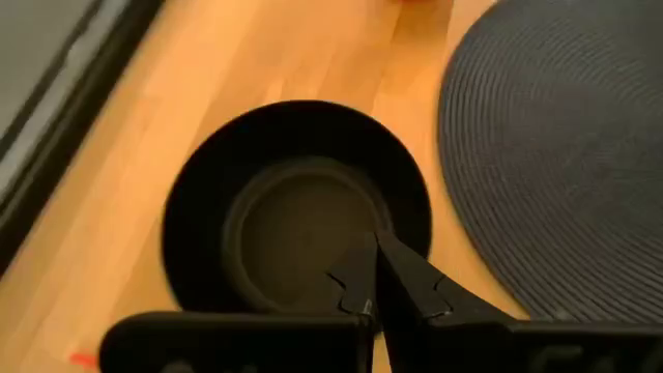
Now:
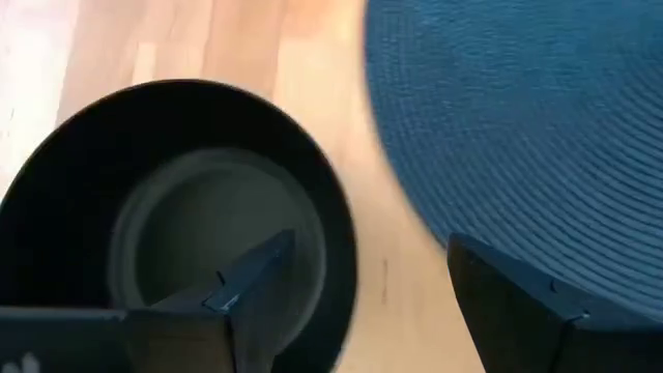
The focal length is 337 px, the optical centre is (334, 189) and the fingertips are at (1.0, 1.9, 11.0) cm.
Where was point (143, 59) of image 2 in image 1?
[272, 91]
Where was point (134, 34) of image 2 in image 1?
[268, 74]
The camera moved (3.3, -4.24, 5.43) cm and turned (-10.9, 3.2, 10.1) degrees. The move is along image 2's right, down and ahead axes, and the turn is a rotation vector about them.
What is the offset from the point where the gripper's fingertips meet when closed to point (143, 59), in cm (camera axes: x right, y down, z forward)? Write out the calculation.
Match in image 1: (272, 91)
Lens distortion: small
Without the rotation = (272, 91) rotated by (10.9, -3.2, -10.1) degrees = (223, 31)
Disparity in x = 223 - 143 = 80 px
Pixels from centre = 223 - 334 = -111 px
Depth = (focal length · move right - pixels from centre · move ahead) / disparity = (337 · 3.3 - (-111) · 5.43) / 80 = (1112.1 - (-602.73)) / 80 = 1714.83 / 80 = 21.4 cm
Right of the camera ≈ -12.3 cm
Down from the camera ≈ -8.4 cm
From the fingertips = (right, down, depth) - fingertips = (-12.3, -8.4, 21.4) - (1.0, 1.9, 11.0) = (-13.3, -10.3, 10.4) cm
Is that point where the fingertips would close? no
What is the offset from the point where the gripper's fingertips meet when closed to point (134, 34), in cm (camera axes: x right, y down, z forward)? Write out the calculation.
Match in image 1: (268, 74)
Lens distortion: small
Without the rotation = (268, 74) rotated by (10.9, -3.2, -10.1) degrees = (214, 11)
Disparity in x = 214 - 134 = 80 px
Pixels from centre = 214 - 334 = -120 px
Depth = (focal length · move right - pixels from centre · move ahead) / disparity = (337 · 3.3 - (-120) · 5.43) / 80 = (1112.1 - (-651.6)) / 80 = 1763.7 / 80 = 22.0 cm
Right of the camera ≈ -13.3 cm
Down from the camera ≈ -10.3 cm
From the fingertips = (right, down, depth) - fingertips = (-13.3, -10.3, 22.0) - (1.0, 1.9, 11.0) = (-14.3, -12.2, 11.0) cm
Is that point where the fingertips would close? no
